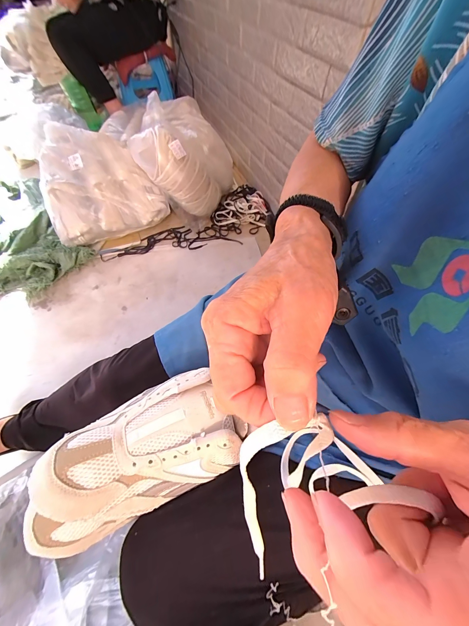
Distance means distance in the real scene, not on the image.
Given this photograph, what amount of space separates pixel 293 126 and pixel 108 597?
1.07 meters

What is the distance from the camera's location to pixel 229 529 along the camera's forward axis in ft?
0.75

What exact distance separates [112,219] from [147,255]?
0.598 feet

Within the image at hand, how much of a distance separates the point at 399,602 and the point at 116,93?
2555 millimetres

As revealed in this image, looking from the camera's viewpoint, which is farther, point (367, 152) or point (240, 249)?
point (240, 249)

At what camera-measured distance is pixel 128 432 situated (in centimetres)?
24.8

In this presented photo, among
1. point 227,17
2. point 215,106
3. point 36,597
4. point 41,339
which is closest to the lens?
point 36,597

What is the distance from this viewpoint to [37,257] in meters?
0.86

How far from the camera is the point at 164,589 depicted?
0.21 m

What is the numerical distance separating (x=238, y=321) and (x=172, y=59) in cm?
224.1

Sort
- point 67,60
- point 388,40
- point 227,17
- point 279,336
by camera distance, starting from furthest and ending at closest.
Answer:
point 67,60
point 227,17
point 388,40
point 279,336

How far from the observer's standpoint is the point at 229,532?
227 millimetres

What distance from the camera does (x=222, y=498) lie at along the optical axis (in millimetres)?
247

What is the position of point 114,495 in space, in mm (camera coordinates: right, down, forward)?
(-111, 168, 231)

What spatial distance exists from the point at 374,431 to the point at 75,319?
895mm

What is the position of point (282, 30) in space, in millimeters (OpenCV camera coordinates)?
(123, -726, 653)

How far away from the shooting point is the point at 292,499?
0.11 metres

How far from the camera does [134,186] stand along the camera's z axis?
95.6 centimetres

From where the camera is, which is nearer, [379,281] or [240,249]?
[379,281]

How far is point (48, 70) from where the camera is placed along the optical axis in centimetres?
135.6

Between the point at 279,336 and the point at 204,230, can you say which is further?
the point at 204,230

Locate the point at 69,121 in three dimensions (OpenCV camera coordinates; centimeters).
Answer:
(-90.3, -104.3, 136.3)

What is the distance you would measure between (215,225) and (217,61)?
649mm
